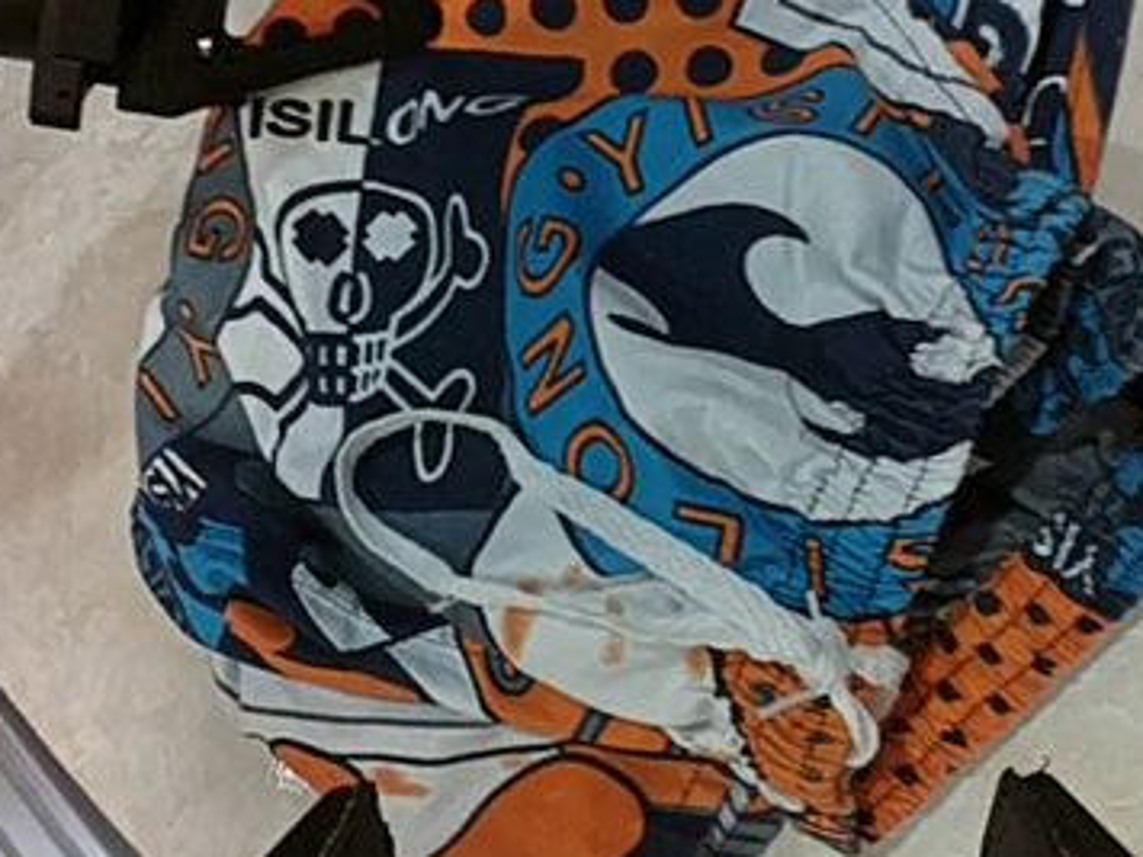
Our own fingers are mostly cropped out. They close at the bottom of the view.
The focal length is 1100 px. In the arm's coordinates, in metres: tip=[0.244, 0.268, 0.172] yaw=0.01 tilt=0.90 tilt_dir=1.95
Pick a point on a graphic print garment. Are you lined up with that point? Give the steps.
Graphic print garment: pixel (675, 412)
Spot straight below the gripper: (969, 746)
Offset right in the picture ≈ -0.046 m
Offset up in the picture ≈ 0.072 m
Picture right, in the arm's axes = (cos(yaw), sin(yaw)) = (cos(0.01), sin(0.01)) = (1.000, 0.010)
Picture up, in the arm's axes = (-sin(yaw), cos(yaw)) = (-0.010, 1.000)
Move = offset right · picture right + offset up · picture up = -0.046 · (1.000, 0.010) + 0.072 · (-0.010, 1.000) = (-0.047, 0.072) m
New position = tip + move = (0.244, 0.268) + (-0.047, 0.072) = (0.197, 0.340) m
Distance to move = √((-0.047)² + 0.072²) = 0.086 m
Lined up (within 0.02 m)? 0.086 ≥ 0.02, so no
